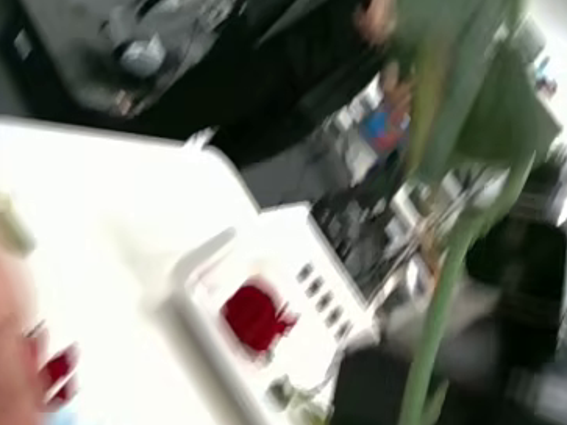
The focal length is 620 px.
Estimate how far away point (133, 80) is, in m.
2.57
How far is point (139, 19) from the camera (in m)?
2.38
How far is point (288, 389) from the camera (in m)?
0.74
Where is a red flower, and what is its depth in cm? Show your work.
Position in the image: (255, 317)
Endpoints: (234, 296), (277, 339)
Apparent span = √((277 - 234)² + (339 - 296)²) = 61 px
Physical span ≈ 7.0 cm
Depth = focal length · physical span / apparent span = 620 · 7.0 / 61 = 71.1 cm
